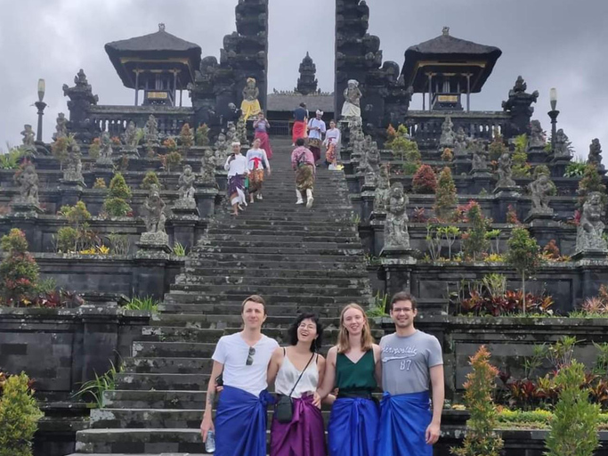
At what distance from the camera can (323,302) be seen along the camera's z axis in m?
11.0

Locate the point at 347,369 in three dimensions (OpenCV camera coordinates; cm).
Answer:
(31, 101, 536)

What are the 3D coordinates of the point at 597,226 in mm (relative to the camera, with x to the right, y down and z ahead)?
(5015, -23, 12778)

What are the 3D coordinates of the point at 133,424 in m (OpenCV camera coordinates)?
(-1.91, 2.20, 8.32)

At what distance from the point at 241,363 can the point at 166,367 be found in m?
4.09

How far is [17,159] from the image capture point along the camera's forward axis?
76.9 ft

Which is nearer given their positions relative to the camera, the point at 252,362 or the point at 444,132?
the point at 252,362

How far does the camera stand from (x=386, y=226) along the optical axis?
12.3 metres

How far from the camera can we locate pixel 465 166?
840 inches

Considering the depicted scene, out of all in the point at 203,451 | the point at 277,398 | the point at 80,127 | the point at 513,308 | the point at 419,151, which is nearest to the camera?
the point at 277,398

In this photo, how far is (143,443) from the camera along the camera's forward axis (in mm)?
7952

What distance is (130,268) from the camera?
508 inches

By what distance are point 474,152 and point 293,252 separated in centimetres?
984

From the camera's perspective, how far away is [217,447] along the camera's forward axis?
546cm

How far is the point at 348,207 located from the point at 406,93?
14.8 m

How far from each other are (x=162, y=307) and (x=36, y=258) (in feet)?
11.7

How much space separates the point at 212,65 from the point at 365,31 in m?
6.37

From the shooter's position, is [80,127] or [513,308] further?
[80,127]

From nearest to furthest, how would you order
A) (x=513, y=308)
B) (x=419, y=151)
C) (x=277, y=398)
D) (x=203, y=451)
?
(x=277, y=398)
(x=203, y=451)
(x=513, y=308)
(x=419, y=151)

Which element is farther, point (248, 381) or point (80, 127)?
point (80, 127)

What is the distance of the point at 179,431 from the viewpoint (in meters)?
8.00

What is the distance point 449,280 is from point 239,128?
512 inches

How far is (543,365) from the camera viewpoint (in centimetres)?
987
